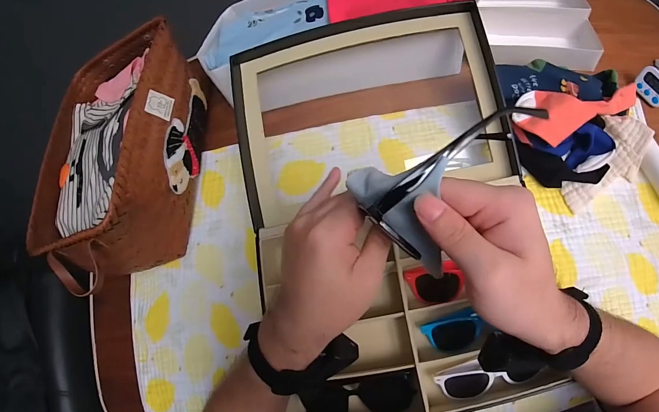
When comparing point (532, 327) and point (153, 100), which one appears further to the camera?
point (153, 100)

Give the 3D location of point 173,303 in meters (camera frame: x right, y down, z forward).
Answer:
(-0.247, 0.142, 0.495)

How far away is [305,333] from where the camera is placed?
0.250m

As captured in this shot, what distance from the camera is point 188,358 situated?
1.490 feet

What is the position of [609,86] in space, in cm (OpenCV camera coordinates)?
(41.9, -20.1, 39.9)

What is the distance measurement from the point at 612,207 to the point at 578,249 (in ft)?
0.288

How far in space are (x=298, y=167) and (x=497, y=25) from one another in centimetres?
40.8

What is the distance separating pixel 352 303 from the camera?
242 mm

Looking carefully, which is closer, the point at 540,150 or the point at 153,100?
the point at 540,150

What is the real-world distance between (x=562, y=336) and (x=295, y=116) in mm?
490

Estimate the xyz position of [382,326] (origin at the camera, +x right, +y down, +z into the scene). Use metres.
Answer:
(0.059, 0.141, 0.394)

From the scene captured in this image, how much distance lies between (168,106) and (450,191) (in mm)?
436

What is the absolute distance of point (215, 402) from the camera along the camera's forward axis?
12.30 inches

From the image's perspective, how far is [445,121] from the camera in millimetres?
475

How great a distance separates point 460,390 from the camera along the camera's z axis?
33.7 centimetres

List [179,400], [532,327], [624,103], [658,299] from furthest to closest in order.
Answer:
1. [179,400]
2. [624,103]
3. [658,299]
4. [532,327]

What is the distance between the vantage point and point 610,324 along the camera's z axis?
198 mm

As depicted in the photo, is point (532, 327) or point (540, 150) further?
point (540, 150)

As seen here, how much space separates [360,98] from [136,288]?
48.0 cm

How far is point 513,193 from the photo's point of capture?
0.178 meters

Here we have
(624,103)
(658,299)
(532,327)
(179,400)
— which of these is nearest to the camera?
(532,327)

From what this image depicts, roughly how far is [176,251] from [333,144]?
0.293 metres

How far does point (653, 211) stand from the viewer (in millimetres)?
343
